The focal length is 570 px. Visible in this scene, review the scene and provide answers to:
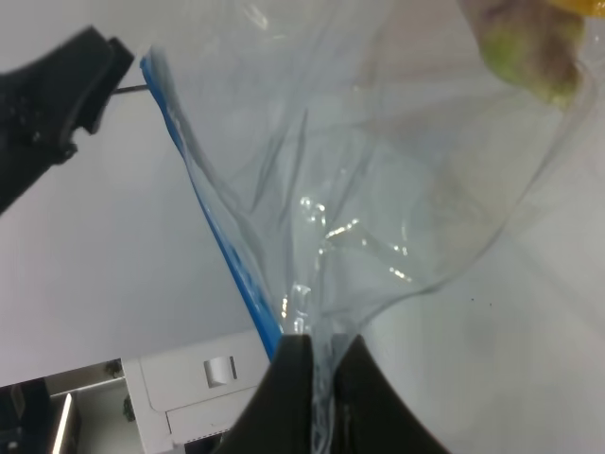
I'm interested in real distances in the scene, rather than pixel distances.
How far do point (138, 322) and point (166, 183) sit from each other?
19.4 cm

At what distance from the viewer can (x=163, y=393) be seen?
3.863ft

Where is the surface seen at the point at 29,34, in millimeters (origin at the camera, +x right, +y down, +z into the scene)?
(-275, -199, 585)

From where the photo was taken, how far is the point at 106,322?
29.19 inches

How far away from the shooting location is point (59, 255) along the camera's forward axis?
697 millimetres

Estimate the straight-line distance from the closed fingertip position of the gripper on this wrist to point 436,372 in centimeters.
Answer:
34.5

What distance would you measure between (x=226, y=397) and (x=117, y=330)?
20.24 inches

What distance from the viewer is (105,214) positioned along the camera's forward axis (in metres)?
0.689

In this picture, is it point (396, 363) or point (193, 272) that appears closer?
point (396, 363)

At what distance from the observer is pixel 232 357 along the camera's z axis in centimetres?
117.2

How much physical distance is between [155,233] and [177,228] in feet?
0.089

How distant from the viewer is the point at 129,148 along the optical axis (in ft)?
2.181

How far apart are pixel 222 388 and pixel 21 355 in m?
0.533

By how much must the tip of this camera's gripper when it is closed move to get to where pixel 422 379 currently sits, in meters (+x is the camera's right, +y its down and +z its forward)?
(0.093, 0.090, 0.342)

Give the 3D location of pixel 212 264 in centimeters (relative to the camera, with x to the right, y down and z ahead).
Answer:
(-11.5, 4.4, 74.1)

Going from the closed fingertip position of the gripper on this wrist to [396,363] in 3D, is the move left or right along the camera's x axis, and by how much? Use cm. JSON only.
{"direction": "right", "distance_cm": 7.9}

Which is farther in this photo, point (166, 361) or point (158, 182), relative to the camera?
point (166, 361)

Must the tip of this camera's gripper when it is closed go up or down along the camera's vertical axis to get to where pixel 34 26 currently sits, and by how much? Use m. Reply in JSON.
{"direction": "up", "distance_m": 0.237}

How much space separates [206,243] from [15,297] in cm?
23.8

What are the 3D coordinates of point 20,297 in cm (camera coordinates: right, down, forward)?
(-34.3, 8.2, 70.4)

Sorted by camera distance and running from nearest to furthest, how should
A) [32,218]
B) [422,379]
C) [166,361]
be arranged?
1. [422,379]
2. [32,218]
3. [166,361]

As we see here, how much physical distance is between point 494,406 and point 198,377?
88.6 centimetres

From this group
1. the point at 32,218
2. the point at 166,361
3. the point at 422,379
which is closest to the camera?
the point at 422,379

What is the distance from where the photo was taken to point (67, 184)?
0.668 metres

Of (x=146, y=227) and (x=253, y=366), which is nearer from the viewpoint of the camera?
(x=146, y=227)

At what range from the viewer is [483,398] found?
0.392 meters

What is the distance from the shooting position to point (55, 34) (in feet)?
1.929
